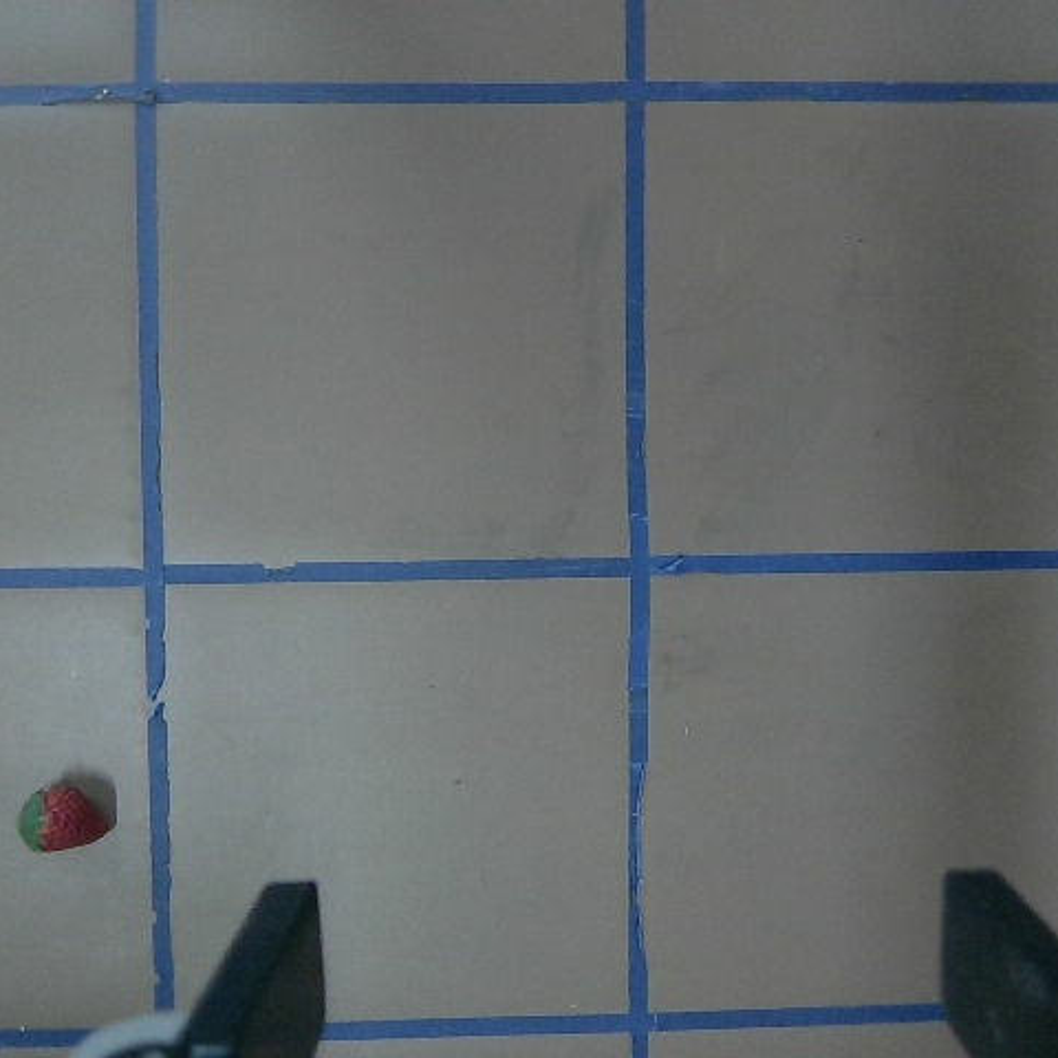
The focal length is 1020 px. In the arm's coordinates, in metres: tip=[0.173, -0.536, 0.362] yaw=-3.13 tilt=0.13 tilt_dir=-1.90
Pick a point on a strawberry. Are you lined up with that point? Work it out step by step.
Strawberry: pixel (62, 821)
Going straight down, the gripper lands at: (550, 662)
Gap right in the image: about -0.236 m
Gap up in the image: about -0.068 m
Image right, in the arm's axes = (cos(yaw), sin(yaw)) = (cos(-3.13), sin(-3.13)) = (-1.000, -0.012)
Image up, in the arm's axes = (-sin(yaw), cos(yaw)) = (0.012, -1.000)
Move = gap right * image right + gap up * image up = -0.236 * (-1.000, -0.012) + (-0.068) * (0.012, -1.000) = (0.235, 0.071) m
Goal = tip + move = (0.173, -0.536) + (0.235, 0.071) = (0.408, -0.465) m
Distance to move = sqrt(0.235^2 + 0.071^2) = 0.245 m
Lined up (within 0.02 m)? 0.245 >= 0.02, so no
